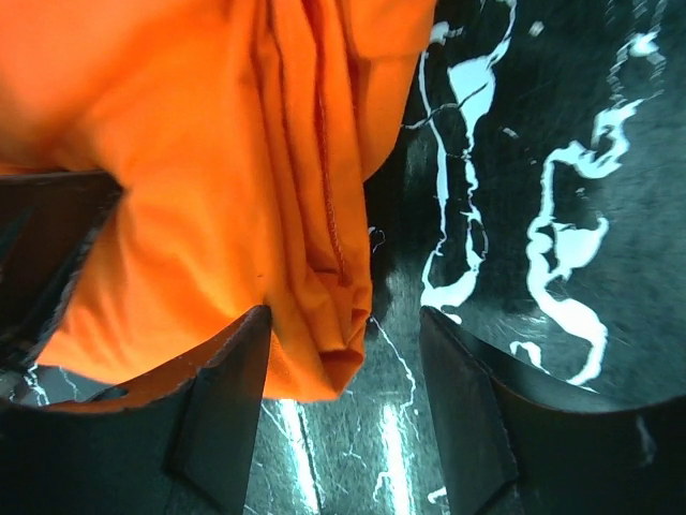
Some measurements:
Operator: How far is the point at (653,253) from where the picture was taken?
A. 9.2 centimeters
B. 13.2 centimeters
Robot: B
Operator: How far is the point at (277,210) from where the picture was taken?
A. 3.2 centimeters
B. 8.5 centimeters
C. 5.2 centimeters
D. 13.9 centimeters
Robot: D
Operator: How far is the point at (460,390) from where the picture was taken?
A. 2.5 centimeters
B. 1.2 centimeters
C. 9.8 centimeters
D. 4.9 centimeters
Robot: C
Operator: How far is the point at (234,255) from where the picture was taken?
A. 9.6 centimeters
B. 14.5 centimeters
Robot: B
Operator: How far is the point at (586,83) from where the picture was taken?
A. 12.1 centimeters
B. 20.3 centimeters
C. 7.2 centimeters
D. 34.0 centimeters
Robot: A
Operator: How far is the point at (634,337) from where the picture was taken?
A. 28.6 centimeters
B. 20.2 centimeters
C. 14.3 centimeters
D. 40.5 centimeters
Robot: C
